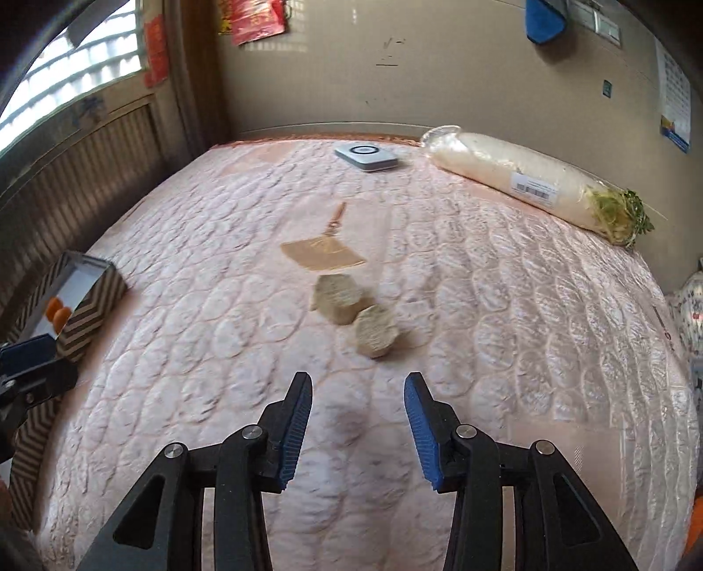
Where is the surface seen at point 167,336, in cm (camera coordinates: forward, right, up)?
(16.8, -13.9, -1.8)

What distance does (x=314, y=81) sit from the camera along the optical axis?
1.587 ft

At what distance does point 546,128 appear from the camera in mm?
408

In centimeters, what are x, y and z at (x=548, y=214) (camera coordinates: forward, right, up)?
(25.7, 24.4, 12.2)

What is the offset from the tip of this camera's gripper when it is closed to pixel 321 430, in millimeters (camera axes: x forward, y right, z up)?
(0, -17, -24)

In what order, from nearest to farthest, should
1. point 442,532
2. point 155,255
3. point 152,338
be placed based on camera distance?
point 442,532, point 152,338, point 155,255

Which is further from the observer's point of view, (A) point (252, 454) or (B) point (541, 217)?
(B) point (541, 217)

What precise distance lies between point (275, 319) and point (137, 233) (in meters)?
0.291

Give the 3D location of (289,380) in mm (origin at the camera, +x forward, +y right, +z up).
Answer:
(148, -36, -38)

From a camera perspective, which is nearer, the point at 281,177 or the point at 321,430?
the point at 321,430

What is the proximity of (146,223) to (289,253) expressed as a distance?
267mm

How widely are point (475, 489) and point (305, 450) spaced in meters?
0.093

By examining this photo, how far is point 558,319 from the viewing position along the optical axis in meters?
0.162

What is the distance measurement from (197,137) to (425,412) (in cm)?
81.6

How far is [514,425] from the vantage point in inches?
4.81

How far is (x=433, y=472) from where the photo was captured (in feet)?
0.224

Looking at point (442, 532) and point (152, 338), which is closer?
point (442, 532)

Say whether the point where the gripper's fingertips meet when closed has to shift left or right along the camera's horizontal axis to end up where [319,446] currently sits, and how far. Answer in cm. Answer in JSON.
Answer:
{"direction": "left", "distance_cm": 1.8}

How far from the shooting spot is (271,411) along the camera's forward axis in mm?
91

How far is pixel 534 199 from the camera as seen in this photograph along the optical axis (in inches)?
9.78

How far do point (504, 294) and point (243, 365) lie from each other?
0.616 ft

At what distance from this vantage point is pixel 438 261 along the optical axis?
0.675 ft

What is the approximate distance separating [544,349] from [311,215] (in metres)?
0.233

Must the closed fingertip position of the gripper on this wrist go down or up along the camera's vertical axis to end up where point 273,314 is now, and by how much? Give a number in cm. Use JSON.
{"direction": "up", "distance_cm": 3.5}

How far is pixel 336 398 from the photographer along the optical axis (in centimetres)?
14.1

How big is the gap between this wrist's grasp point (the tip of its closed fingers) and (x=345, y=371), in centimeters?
2.2

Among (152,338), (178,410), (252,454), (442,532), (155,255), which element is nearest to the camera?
(252,454)
